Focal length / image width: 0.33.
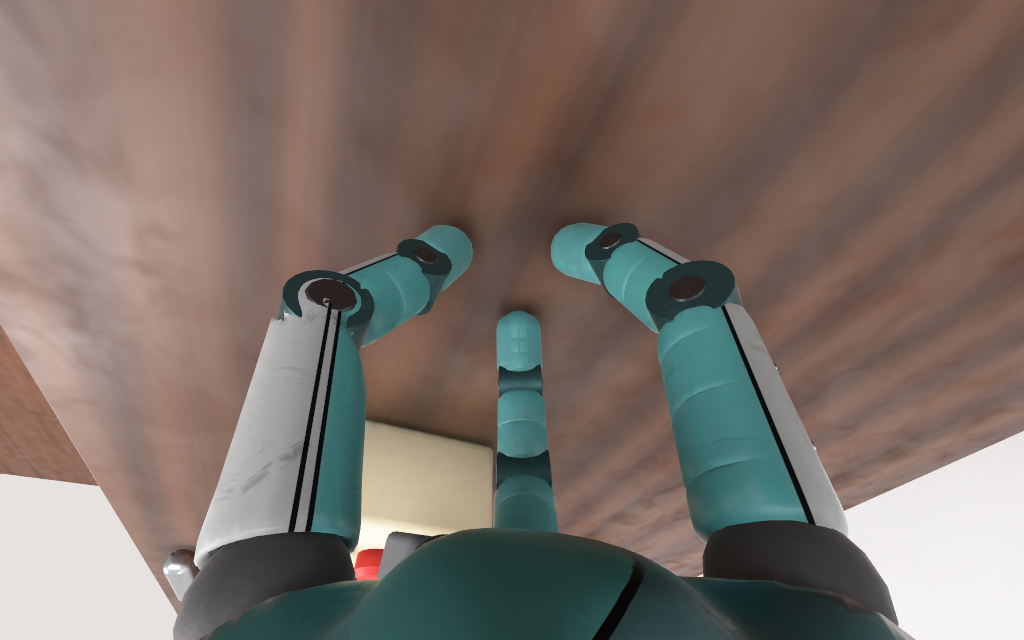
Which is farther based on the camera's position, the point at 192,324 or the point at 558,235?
the point at 192,324

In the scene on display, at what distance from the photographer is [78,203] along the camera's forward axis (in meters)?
0.127

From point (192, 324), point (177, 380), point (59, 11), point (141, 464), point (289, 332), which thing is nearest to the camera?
point (289, 332)

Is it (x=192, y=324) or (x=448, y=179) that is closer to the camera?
(x=448, y=179)

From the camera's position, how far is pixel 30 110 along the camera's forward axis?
0.109 m

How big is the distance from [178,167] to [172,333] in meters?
0.084

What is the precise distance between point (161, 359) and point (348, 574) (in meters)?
0.191

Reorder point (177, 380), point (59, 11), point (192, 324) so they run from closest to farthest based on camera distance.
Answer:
point (59, 11) < point (192, 324) < point (177, 380)

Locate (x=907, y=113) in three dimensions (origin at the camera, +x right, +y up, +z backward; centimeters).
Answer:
(12.3, 6.4, -11.6)

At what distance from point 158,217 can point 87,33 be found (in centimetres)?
5.3

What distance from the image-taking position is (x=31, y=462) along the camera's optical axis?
5.976ft

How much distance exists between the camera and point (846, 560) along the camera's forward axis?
0.043 metres

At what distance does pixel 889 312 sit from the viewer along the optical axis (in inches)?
6.69

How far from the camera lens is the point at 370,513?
17.6cm

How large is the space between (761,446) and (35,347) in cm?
27.8

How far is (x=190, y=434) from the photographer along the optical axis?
0.711ft

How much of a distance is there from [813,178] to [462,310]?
0.451ft

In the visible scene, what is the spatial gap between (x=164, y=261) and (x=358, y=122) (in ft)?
0.324

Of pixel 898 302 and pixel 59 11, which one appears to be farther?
pixel 898 302

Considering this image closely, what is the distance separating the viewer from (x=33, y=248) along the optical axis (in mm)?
138

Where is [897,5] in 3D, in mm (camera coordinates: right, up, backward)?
(102, 84, -99)

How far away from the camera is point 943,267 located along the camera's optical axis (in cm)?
15.4

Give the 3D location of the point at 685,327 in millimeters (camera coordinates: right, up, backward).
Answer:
(34, -1, -73)
